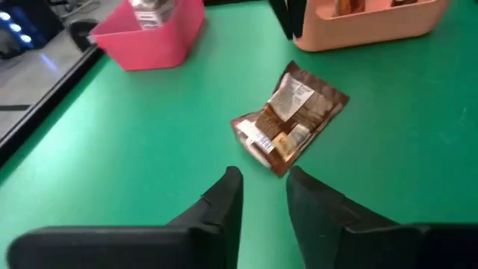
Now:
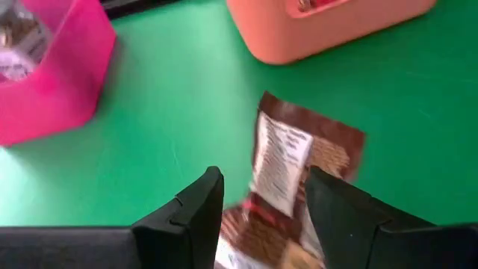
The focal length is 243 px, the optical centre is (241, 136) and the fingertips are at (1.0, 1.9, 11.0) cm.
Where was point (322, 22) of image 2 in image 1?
[345, 25]
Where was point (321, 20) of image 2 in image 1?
[344, 24]
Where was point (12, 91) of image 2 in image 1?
[142, 35]
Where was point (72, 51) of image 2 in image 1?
[182, 20]
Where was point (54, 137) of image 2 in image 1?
[154, 70]
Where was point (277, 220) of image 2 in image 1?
[277, 121]
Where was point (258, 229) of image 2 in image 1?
[266, 120]
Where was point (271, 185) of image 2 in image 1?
[280, 105]
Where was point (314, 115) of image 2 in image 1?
[318, 79]
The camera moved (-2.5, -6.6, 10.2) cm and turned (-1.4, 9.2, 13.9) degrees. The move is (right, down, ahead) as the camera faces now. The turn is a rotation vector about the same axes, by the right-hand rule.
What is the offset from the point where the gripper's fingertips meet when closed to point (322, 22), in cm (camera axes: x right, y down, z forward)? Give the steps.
Same point in image 1: (345, 25)
Lens distortion: small
Without the rotation = (345, 25) rotated by (1.4, -9.2, -13.9) degrees = (274, 6)
Disparity in x = 274 - 322 = -48 px
Pixels from centre = 274 - 241 = 33 px
Depth = (focal length × move right - pixels from centre × move ahead) / disparity = (243 × (-2.5) - 33 × 10.2) / (-48) = (-607.5 - 336.6) / (-48) = -944.1 / (-48) = 19.7 cm
Right of the camera ≈ 6.6 cm
Down from the camera ≈ -9.4 cm
From the fingertips = (right, down, depth) - fingertips = (6.6, -9.4, 19.7) - (1.0, 1.9, 11.0) = (5.6, -11.3, 8.7) cm
Would closing now pinch that exact spot? no
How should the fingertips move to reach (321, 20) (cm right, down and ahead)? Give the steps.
Same point in image 1: (344, 24)
Lens distortion: small
Without the rotation = (344, 24) rotated by (1.4, -9.2, -13.9) degrees = (273, 6)
Disparity in x = 273 - 321 = -48 px
Pixels from centre = 273 - 241 = 32 px
Depth = (focal length × move right - pixels from centre × move ahead) / disparity = (243 × (-2.5) - 32 × 10.2) / (-48) = (-607.5 - 326.4) / (-48) = -933.9 / (-48) = 19.5 cm
Right of the camera = (x - centre x) × depth / focal length = (321 - 241) × 19.5 / 243 = 6.4 cm
Down from the camera = (y - centre y) × depth / focal length = (20 - 136) × 19.5 / 243 = -9.3 cm
From the fingertips = (right, down, depth) - fingertips = (6.4, -9.3, 19.5) - (1.0, 1.9, 11.0) = (5.4, -11.2, 8.5) cm
Would closing now pinch that exact spot? no
